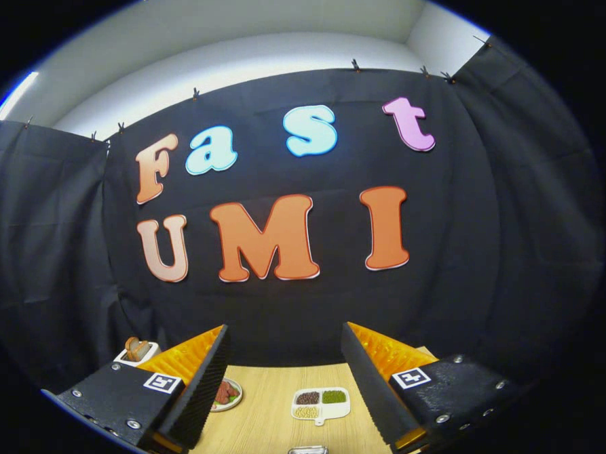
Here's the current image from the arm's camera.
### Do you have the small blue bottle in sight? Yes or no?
no

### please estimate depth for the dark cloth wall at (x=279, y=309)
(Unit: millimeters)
703 millimeters

